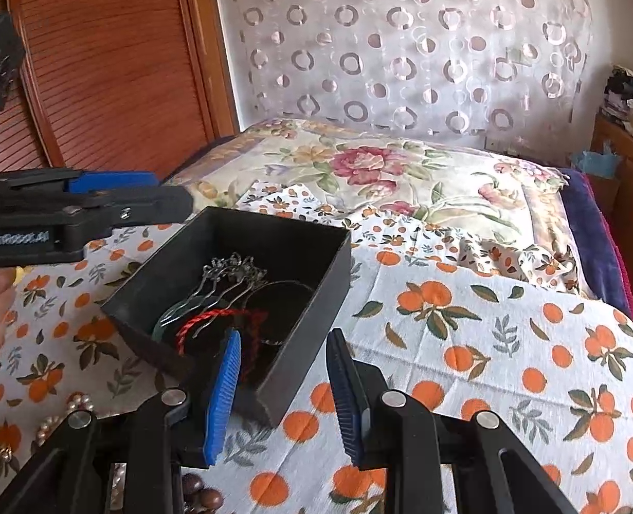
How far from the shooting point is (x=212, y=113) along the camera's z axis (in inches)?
48.60

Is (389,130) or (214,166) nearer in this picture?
(214,166)

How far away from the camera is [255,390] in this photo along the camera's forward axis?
12.8cm

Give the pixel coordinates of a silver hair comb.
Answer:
(229, 273)

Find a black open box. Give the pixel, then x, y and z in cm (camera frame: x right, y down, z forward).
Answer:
(311,248), at (-0.4, -0.6, 22.9)

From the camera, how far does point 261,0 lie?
1548mm

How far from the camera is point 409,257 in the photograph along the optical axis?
0.272m

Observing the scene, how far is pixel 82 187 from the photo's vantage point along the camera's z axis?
153mm

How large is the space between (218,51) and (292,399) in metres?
2.312

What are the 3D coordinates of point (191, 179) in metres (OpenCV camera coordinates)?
(-0.384, -0.242, 0.905)

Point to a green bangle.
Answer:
(167, 325)

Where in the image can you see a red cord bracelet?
[208,319]

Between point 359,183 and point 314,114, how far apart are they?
50.91 inches

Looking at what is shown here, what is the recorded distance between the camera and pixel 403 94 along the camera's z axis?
5.626 feet

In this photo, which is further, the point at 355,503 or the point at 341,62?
the point at 341,62

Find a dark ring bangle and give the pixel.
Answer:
(285, 294)

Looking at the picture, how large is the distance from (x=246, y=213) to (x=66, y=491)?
22.3 centimetres

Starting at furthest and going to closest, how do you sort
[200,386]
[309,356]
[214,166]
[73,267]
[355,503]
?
[214,166], [73,267], [309,356], [355,503], [200,386]

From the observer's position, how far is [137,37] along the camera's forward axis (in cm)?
76.1

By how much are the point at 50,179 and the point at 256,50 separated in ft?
7.128

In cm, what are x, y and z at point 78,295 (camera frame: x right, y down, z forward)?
(-24.5, 4.1, 26.0)

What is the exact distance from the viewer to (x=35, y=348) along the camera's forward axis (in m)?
0.204
